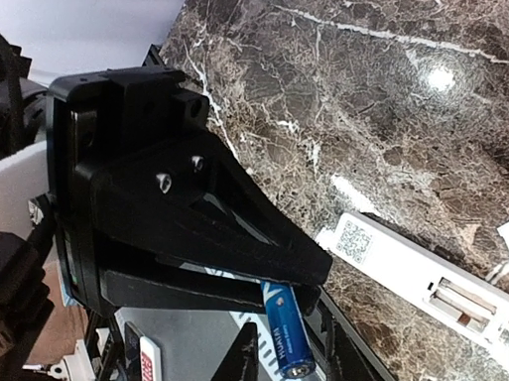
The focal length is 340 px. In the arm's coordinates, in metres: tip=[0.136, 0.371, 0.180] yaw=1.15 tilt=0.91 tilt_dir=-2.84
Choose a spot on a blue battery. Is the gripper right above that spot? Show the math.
Blue battery: pixel (296, 361)
Where the gripper would land: (291, 335)
Offset right in the picture: about 0.007 m
Offset up in the picture: about -0.004 m
Picture right, in the arm's axes = (cos(yaw), sin(yaw)) = (cos(1.15), sin(1.15)) = (0.408, 0.913)
Picture up, in the arm's axes = (-sin(yaw), cos(yaw)) = (-0.913, 0.408)
Move = offset right * picture right + offset up * picture up = 0.007 * (0.408, 0.913) + (-0.004) * (-0.913, 0.408) = (0.007, 0.005) m
Goal = tip + move = (0.136, 0.371) + (0.007, 0.005) = (0.143, 0.376) m
Length of the move = sqrt(0.007^2 + 0.005^2) = 0.009 m
Lined up (within 0.02 m)? 0.009 < 0.02, so yes
